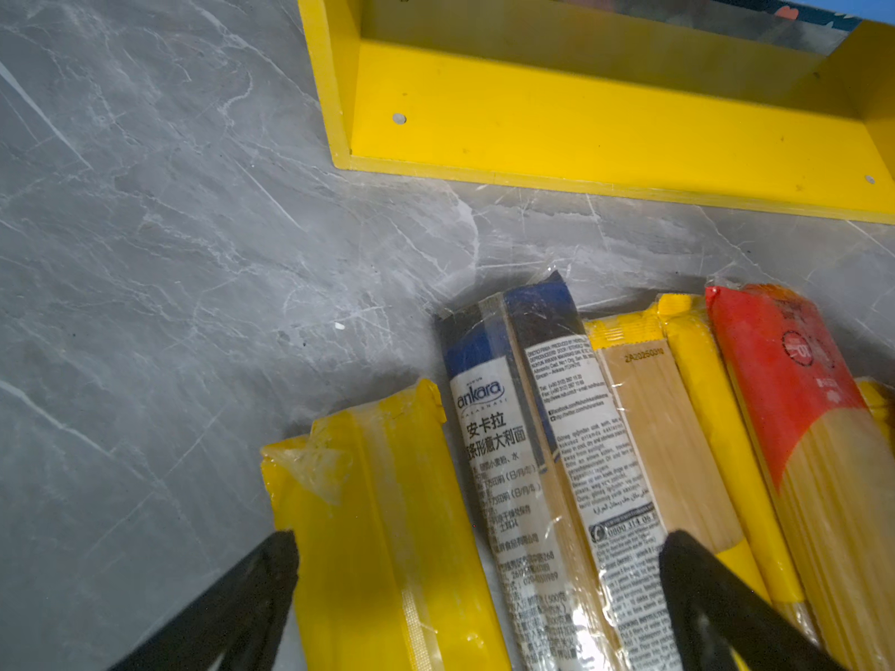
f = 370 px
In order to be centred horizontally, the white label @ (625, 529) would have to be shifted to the left.
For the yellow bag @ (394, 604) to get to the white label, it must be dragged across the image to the right.
